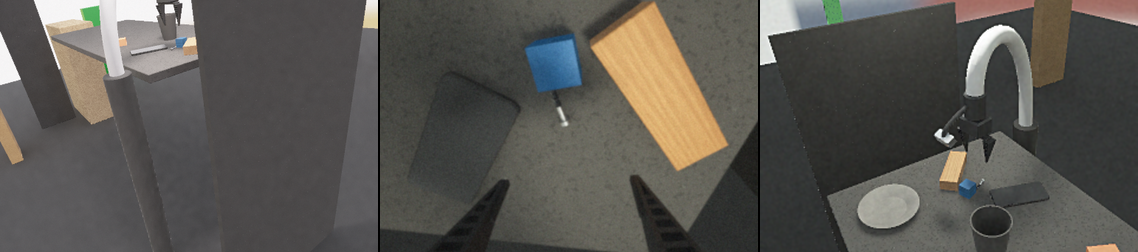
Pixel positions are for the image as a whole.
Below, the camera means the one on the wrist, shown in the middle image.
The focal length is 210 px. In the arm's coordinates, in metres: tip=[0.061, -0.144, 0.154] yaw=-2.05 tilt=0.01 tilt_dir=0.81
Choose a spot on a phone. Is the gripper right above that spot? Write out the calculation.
Phone: at (461, 137)
Going straight down, the gripper lands at: (575, 107)
Gap right in the image ≈ -0.114 m
Gap up in the image ≈ -0.025 m
Image right, in the arm's axes = (cos(yaw), sin(yaw)) = (cos(-2.05), sin(-2.05)) = (-0.461, -0.887)
Image up, in the arm's axes = (-sin(yaw), cos(yaw)) = (0.887, -0.461)
Move = gap right * image right + gap up * image up = -0.114 * (-0.461, -0.887) + (-0.025) * (0.887, -0.461) = (0.030, 0.113) m
Target = tip + move = (0.061, -0.144) + (0.030, 0.113) = (0.091, -0.031) m
Distance to move = sqrt(0.030^2 + 0.113^2) = 0.117 m
Lined up (within 0.02 m)? 0.117 >= 0.02, so no
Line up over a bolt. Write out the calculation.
Bolt: at (564, 118)
Going straight down, the gripper lands at: (575, 107)
Gap right in the image ≈ -0.012 m
Gap up in the image ≈ -0.006 m
Image right, in the arm's axes = (cos(yaw), sin(yaw)) = (cos(-2.05), sin(-2.05)) = (-0.461, -0.887)
Image up, in the arm's axes = (-sin(yaw), cos(yaw)) = (0.887, -0.461)
Move = gap right * image right + gap up * image up = -0.012 * (-0.461, -0.887) + (-0.006) * (0.887, -0.461) = (0.000, 0.013) m
Target = tip + move = (0.061, -0.144) + (0.000, 0.013) = (0.061, -0.131) m
Distance to move = sqrt(0.000^2 + 0.013^2) = 0.013 m
Lined up already (within 0.02 m)? 0.013 < 0.02, so yes
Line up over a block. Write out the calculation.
Block: at (659, 85)
Going straight down, the gripper lands at: (575, 107)
Gap right in the image ≈ 0.068 m
Gap up in the image ≈ 0.036 m
Image right, in the arm's axes = (cos(yaw), sin(yaw)) = (cos(-2.05), sin(-2.05)) = (-0.461, -0.887)
Image up, in the arm's axes = (-sin(yaw), cos(yaw)) = (0.887, -0.461)
Move = gap right * image right + gap up * image up = 0.068 * (-0.461, -0.887) + 0.036 * (0.887, -0.461) = (0.001, -0.077) m
Target = tip + move = (0.061, -0.144) + (0.001, -0.077) = (0.062, -0.221) m
Distance to move = sqrt(0.001^2 + (-0.077)^2) = 0.077 m
Lined up already (within 0.02 m)? 0.077 >= 0.02, so no
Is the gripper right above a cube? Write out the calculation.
Cube: at (555, 62)
Going straight down, the gripper lands at: (575, 107)
Gap right in the image ≈ -0.012 m
Gap up in the image ≈ 0.055 m
Image right, in the arm's axes = (cos(yaw), sin(yaw)) = (cos(-2.05), sin(-2.05)) = (-0.461, -0.887)
Image up, in the arm's axes = (-sin(yaw), cos(yaw)) = (0.887, -0.461)
Move = gap right * image right + gap up * image up = -0.012 * (-0.461, -0.887) + 0.055 * (0.887, -0.461) = (0.054, -0.015) m
Target = tip + move = (0.061, -0.144) + (0.054, -0.015) = (0.115, -0.159) m
Distance to move = sqrt(0.054^2 + (-0.015)^2) = 0.056 m
Lined up (within 0.02 m)? 0.056 >= 0.02, so no
